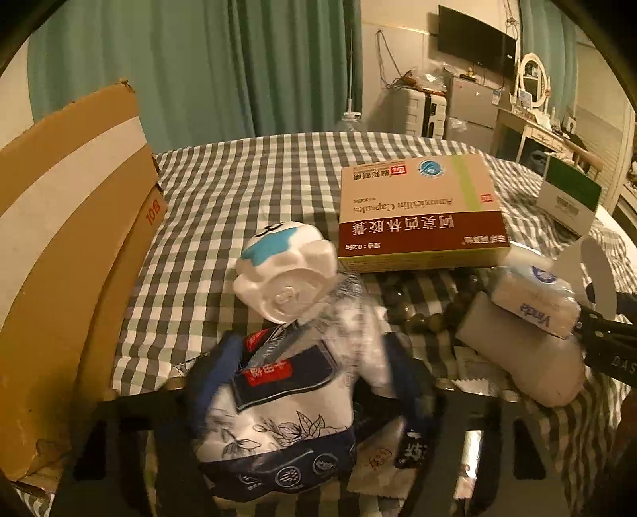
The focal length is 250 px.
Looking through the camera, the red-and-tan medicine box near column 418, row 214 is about 13.0 cm away.
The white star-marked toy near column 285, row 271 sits 10.9 cm from the camera.
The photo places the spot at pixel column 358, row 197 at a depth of 15.1 cm.
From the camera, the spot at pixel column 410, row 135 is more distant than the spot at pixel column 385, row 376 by 121.7 cm.
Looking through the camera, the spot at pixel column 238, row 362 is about 9.0 cm away.
